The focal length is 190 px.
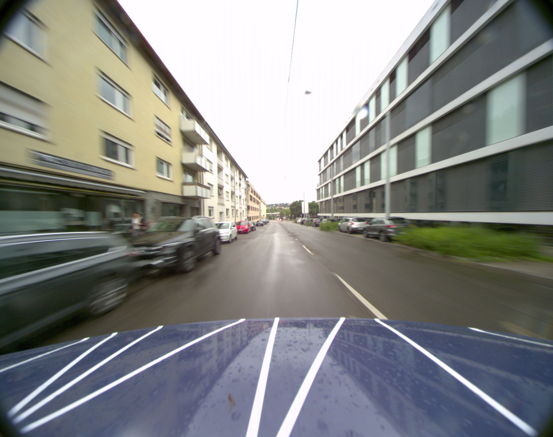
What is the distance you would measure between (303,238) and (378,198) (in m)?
12.3

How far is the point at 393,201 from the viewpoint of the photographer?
770 inches

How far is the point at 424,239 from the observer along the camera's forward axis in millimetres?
8719

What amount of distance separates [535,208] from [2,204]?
81.2 ft

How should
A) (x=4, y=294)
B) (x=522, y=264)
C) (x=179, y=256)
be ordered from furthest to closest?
(x=522, y=264) > (x=179, y=256) > (x=4, y=294)

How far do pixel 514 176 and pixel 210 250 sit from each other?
1487 cm

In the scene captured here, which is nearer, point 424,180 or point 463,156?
point 463,156

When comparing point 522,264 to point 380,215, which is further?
point 380,215

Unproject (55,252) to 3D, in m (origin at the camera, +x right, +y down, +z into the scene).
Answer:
(-3.27, 0.47, 2.85)

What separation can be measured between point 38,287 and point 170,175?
44.8 feet

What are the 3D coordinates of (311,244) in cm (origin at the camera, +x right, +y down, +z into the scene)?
(210, 149, 1204)

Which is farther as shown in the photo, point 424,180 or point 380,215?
point 380,215

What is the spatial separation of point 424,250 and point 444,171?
28.0 feet

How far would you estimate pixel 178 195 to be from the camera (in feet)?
50.9

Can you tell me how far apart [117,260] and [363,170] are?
27.8 meters

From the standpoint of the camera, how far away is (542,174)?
28.0 feet

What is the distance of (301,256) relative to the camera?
8544 millimetres

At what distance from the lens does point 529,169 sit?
8969 mm

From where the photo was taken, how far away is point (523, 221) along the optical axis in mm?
8965

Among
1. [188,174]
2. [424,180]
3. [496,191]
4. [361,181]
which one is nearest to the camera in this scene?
[496,191]

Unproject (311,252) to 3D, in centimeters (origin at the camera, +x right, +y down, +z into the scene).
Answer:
(162, 153, 923)

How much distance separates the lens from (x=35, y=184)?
20.0ft

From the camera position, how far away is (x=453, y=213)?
12.7 meters
